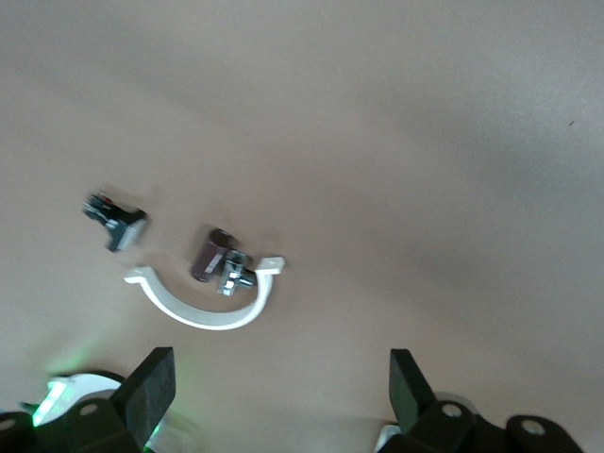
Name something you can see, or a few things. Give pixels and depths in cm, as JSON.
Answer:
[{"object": "white curved clip", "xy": [213, 321], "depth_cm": 47.4}]

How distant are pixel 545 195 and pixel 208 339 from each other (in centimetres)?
44.3

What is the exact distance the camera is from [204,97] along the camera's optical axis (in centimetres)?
34.3

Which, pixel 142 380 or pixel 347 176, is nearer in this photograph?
pixel 142 380

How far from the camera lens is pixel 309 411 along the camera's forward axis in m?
0.56

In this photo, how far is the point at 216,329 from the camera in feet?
1.53

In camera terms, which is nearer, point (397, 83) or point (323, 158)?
point (397, 83)

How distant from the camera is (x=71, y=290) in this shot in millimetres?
498

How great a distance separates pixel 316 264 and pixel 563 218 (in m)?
0.26

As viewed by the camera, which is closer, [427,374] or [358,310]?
[358,310]

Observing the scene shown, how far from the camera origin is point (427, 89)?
0.31 meters

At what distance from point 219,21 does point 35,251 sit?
38.2 cm

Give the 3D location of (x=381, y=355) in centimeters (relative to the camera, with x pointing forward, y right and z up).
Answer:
(48.3, 10.2, -16.5)

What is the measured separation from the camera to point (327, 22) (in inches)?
11.74

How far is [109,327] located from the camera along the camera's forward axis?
0.53m

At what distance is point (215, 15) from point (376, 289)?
321 millimetres

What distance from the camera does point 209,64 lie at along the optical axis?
32.7cm

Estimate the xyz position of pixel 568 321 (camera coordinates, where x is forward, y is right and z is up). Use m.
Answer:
(0.416, 0.302, -0.104)
